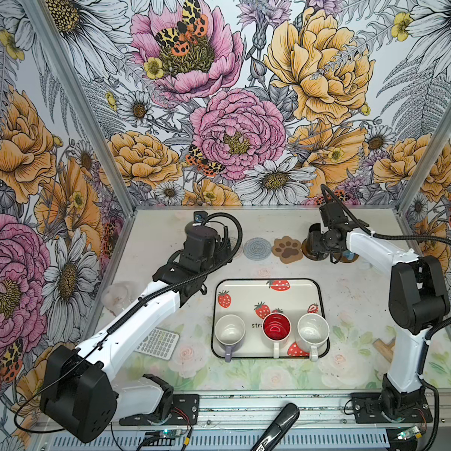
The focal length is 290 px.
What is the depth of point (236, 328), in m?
0.881
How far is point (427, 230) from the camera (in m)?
1.116
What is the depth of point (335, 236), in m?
0.745
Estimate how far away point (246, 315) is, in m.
0.931
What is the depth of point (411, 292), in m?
0.532
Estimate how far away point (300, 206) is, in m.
1.305
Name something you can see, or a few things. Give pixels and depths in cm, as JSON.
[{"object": "grey woven round coaster", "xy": [257, 248], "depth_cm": 110.2}, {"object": "scratched brown round wooden coaster", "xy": [304, 248], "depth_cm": 108.5}, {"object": "white mug purple handle", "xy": [230, 329], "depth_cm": 87.9}, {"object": "cork paw print coaster", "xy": [289, 250], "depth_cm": 109.8}, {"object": "grey metal mug", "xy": [191, 229], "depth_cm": 102.8}, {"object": "white strawberry print tray", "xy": [252, 299], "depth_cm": 95.7}]
